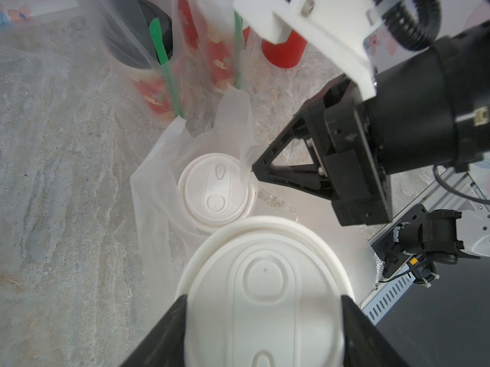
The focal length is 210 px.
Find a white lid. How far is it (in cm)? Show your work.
Position in the image: (265, 282)
Endpoints: (177, 291), (352, 291)
Apparent span = 352 - 177 = 175 px
Physical span ≈ 7.8 cm
Distance from the camera = focal length × physical span / apparent span = 210 × 7.8 / 175 = 9.4 cm
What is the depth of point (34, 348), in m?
0.300
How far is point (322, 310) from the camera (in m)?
0.090
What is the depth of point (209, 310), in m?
0.088
